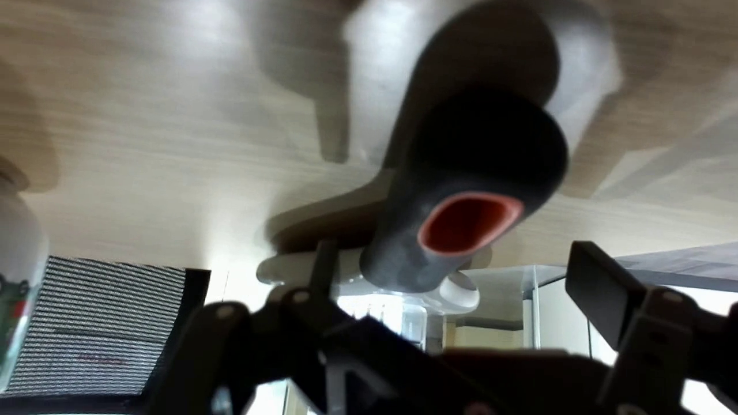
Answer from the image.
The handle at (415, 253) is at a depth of 0.123 m.
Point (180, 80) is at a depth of 0.104 m.
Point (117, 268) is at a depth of 0.635 m.
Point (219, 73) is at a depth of 0.099 m.
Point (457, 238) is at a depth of 0.114 m.
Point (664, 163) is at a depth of 0.118 m.
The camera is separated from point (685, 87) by 0.088 m.
